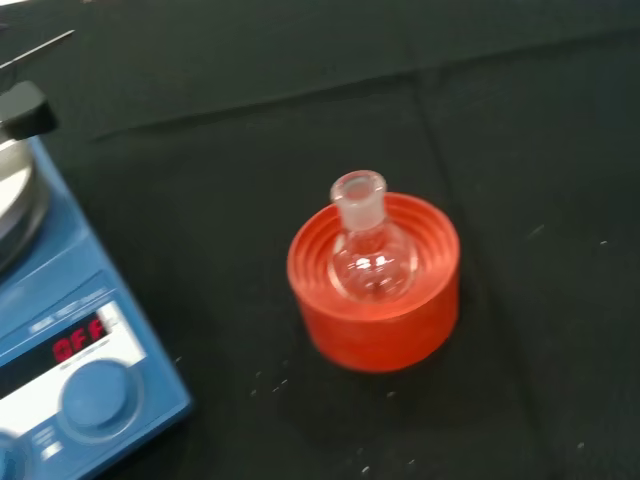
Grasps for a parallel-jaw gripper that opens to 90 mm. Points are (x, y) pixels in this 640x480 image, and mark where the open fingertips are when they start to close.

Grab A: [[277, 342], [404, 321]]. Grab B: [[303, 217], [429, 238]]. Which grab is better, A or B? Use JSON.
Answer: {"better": "B", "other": "slips"}

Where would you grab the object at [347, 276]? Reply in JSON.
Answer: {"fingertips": [[299, 219], [430, 201]]}

